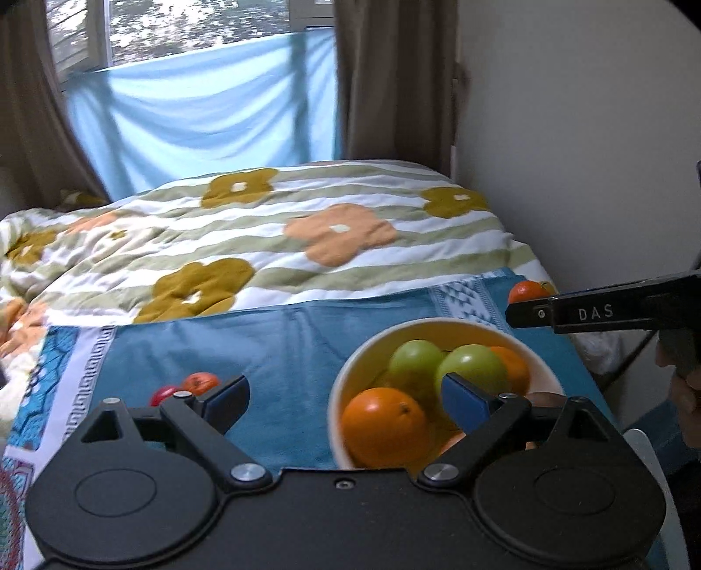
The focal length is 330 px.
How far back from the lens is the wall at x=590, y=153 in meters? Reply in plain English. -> Approximately 0.62 meters.
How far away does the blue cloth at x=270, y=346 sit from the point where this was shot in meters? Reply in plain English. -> It's 0.32 meters away.
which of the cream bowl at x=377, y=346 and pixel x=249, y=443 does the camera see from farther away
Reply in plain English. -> The cream bowl at x=377, y=346, I'd say.
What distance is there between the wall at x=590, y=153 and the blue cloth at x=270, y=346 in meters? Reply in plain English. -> That's roughly 0.90 meters.
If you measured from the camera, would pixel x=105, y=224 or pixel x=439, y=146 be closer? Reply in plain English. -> Looks like pixel x=105, y=224.
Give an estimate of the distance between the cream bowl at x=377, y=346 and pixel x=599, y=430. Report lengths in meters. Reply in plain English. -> 0.22 meters or so.
